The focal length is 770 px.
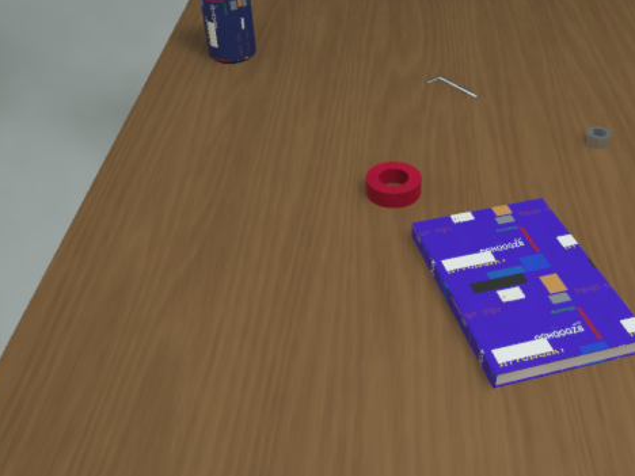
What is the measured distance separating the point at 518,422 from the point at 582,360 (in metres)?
0.084

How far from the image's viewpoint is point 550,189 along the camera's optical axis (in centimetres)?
82.1

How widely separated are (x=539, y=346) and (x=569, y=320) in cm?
4.2

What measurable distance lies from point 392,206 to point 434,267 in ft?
0.381

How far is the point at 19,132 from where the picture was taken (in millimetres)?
2434

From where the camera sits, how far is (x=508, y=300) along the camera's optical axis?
0.670m

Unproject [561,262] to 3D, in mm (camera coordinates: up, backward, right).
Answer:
(-22, -705, 225)

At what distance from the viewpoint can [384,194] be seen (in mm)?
800

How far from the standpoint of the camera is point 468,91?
983mm

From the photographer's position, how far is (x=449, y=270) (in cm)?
70.4

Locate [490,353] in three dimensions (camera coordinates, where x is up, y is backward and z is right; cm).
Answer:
(-9.4, -62.3, 14.2)

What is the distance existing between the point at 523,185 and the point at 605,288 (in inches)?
7.39

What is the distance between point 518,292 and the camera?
2.221 ft

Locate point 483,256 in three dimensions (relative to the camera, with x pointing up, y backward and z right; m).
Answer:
(-0.018, -0.716, 0.156)

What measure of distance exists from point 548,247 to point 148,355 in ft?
1.242

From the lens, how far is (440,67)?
3.432 feet

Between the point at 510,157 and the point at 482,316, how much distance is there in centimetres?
27.7

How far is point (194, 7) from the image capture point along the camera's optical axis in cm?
123.4
